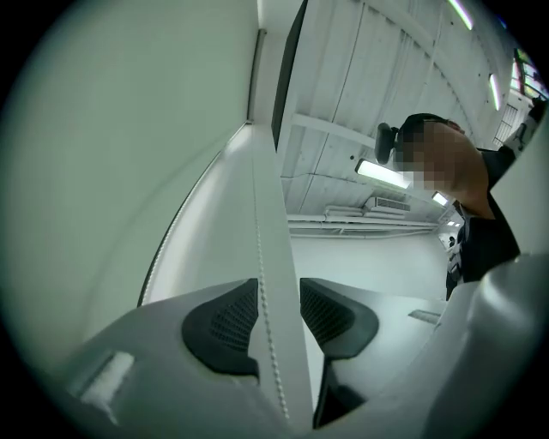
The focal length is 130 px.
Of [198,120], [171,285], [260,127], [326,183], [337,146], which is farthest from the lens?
[326,183]

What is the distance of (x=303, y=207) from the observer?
2.10 meters

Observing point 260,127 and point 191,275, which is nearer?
point 191,275

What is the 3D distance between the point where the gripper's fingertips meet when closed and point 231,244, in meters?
0.13

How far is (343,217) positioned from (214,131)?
1973mm

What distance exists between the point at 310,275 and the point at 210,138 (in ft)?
6.20

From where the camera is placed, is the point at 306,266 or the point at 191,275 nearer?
the point at 191,275

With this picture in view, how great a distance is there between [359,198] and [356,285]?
1.42 meters

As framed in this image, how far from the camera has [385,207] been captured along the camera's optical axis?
1821 mm

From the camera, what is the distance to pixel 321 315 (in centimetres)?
6.9

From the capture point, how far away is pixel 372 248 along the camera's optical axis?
2116 millimetres

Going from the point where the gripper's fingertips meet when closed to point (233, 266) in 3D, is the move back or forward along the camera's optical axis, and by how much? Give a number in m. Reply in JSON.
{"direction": "forward", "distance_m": 0.080}

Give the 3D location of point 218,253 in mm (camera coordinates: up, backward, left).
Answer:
(-59, -201, 92)

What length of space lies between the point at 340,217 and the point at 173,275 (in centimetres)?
204.2

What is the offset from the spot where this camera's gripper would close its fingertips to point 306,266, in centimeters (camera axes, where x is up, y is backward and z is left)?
(-65.9, -169.0, -47.1)

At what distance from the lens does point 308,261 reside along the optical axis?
1847mm

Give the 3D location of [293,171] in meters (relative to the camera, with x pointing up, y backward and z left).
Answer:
(0.600, -1.623, -0.259)

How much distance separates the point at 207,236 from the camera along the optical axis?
0.22 meters

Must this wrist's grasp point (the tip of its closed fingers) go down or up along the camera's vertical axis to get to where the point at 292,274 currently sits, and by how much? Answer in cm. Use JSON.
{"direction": "down", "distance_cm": 3.5}

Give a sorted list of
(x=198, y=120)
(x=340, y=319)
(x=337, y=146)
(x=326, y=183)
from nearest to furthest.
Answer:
(x=340, y=319)
(x=198, y=120)
(x=337, y=146)
(x=326, y=183)

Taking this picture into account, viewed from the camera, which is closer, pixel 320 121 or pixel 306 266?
pixel 320 121

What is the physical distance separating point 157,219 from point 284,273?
9.25 inches

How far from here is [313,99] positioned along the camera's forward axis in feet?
3.26

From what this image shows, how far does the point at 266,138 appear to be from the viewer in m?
0.66

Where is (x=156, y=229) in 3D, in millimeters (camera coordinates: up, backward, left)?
(-20, -178, 202)

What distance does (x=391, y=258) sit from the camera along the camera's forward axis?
6.618 feet

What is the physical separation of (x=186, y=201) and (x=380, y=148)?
1.482ft
